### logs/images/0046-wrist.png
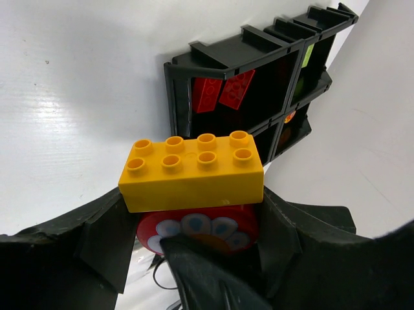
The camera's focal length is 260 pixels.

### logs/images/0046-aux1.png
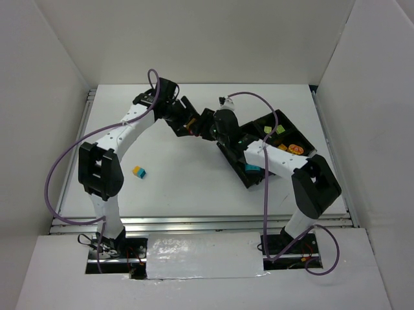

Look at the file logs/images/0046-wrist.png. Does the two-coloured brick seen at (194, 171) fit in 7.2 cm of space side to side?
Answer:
yes
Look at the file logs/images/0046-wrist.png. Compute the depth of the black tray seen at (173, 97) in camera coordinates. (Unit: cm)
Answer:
Around 29.7 cm.
